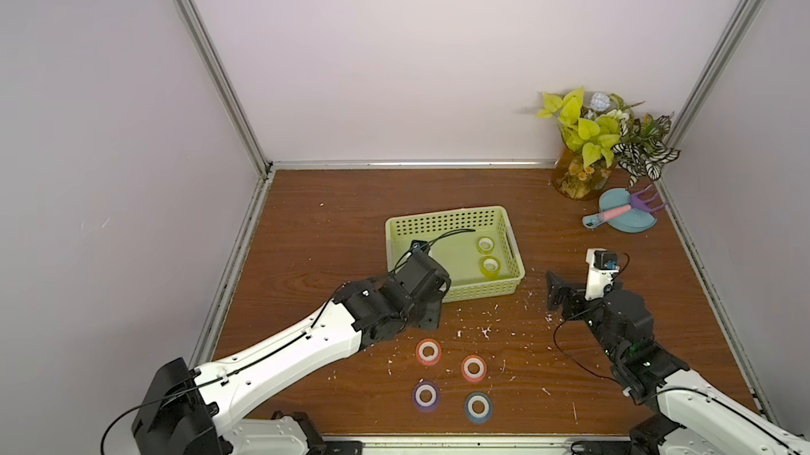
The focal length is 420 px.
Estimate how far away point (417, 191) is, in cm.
117.7
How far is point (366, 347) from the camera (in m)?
0.549
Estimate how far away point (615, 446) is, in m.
0.762
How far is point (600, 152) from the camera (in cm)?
92.9
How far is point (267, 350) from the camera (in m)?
0.471
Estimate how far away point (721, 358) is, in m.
0.884
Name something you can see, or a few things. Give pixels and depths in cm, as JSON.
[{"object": "amber vase with flowers", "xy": [577, 180], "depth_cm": 110.4}, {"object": "green leafy plant", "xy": [634, 146], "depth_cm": 91.3}, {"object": "pink purple toy rake", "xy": [636, 203], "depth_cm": 113.3}, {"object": "blue tape roll", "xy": [478, 405], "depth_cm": 81.2}]
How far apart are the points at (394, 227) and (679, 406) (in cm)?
66.5
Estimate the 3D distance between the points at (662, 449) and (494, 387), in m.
0.309
